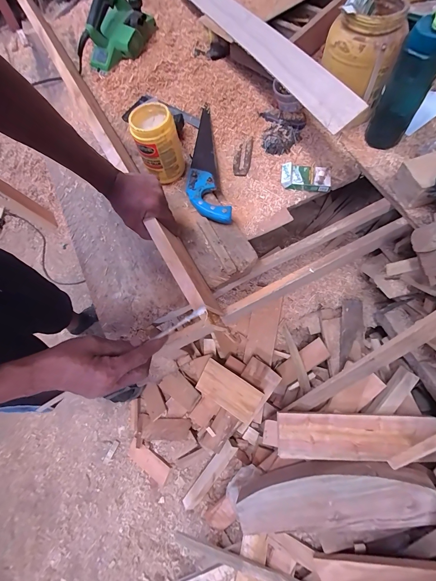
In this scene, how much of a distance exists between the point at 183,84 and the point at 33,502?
63.43 inches

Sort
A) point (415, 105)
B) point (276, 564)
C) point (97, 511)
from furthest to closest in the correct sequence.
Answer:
point (97, 511)
point (276, 564)
point (415, 105)

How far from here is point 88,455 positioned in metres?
1.129

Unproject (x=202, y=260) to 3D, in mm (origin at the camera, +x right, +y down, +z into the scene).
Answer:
(-33, -65, 590)

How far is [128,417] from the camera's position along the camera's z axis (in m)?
1.164

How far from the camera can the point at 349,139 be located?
0.705 meters

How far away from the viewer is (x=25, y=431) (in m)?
1.167

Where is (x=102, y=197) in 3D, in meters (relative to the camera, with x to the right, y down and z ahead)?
(-0.292, -0.236, 0.683)

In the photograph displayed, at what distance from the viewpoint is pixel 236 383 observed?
91.4cm

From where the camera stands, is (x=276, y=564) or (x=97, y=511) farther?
(x=97, y=511)

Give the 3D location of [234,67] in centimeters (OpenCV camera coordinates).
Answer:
(5.0, -67.2, 81.6)

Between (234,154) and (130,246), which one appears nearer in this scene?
(130,246)

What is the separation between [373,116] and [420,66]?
0.534 feet

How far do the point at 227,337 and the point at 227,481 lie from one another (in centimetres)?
50.6

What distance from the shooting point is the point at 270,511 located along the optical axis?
2.468ft

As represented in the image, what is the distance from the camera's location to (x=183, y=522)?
95.5 centimetres

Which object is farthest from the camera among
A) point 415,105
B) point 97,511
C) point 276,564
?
point 97,511

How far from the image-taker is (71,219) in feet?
2.177

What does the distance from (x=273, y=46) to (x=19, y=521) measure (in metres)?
1.744

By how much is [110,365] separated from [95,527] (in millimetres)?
1105

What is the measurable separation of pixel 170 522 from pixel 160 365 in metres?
0.594

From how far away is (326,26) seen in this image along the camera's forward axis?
0.717m

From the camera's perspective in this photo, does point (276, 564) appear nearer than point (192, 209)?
No
